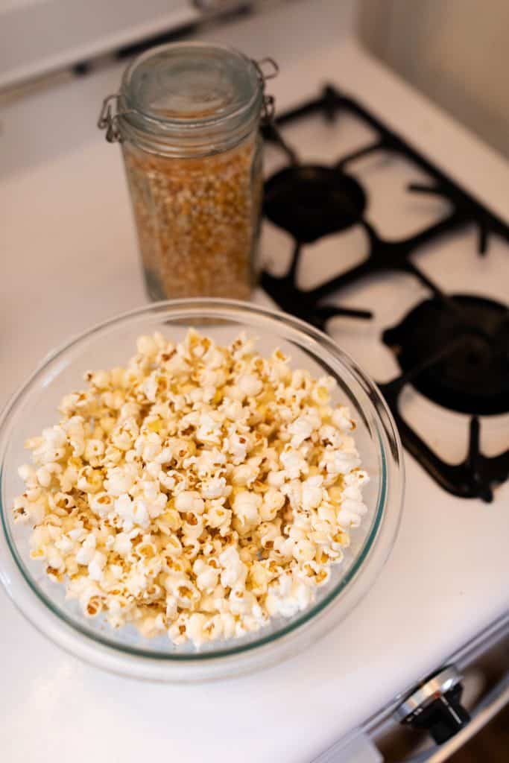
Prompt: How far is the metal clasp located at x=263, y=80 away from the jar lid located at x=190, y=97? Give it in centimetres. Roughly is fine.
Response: The distance is about 5 cm.

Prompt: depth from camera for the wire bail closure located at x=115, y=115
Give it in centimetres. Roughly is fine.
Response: The camera is 73 cm from the wire bail closure located at x=115, y=115.

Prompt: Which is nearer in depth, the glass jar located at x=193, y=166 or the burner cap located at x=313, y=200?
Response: Looks like the glass jar.

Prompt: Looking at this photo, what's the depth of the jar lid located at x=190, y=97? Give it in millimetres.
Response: Somewhere near 732 mm.

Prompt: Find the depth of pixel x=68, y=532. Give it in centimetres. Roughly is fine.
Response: About 66 cm from the camera.

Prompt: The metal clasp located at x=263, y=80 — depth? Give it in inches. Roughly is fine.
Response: Roughly 29 in.

